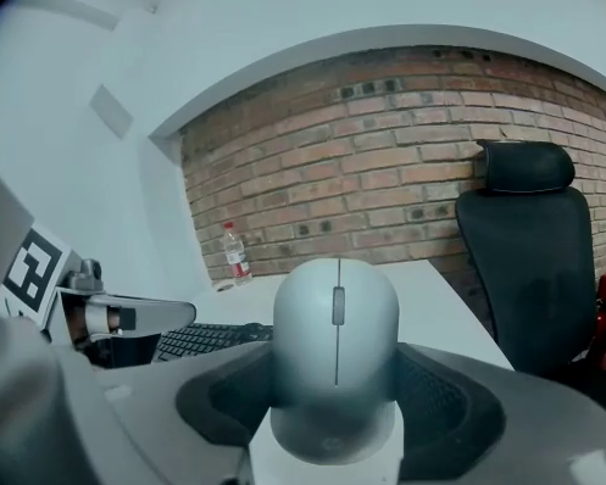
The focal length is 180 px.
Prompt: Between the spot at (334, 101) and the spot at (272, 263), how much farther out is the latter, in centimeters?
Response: approximately 19.3 centimetres

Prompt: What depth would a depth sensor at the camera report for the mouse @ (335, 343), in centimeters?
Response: approximately 6.9 centimetres

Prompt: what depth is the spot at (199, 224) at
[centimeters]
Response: approximately 78.8 centimetres

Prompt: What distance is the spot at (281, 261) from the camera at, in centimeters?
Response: approximately 68.0 centimetres

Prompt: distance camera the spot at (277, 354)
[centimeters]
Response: approximately 7.8 centimetres

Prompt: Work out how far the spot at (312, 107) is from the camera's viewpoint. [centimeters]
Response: approximately 52.9 centimetres

